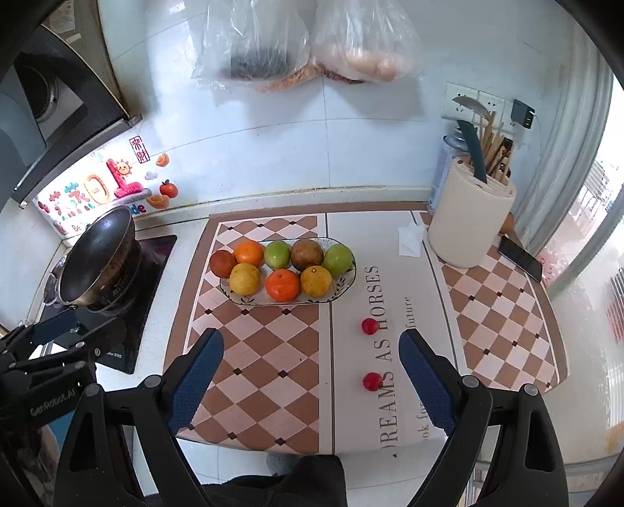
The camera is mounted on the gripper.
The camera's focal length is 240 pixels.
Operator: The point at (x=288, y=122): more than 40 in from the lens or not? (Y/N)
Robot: N.
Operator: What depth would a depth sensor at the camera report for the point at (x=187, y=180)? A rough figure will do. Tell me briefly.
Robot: 22 in, roughly.
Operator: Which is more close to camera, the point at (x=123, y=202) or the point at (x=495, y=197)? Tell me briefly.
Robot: It's the point at (x=495, y=197).
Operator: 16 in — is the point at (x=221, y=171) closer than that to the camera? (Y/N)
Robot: N.
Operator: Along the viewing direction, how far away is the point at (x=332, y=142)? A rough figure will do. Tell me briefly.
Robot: About 19 in.
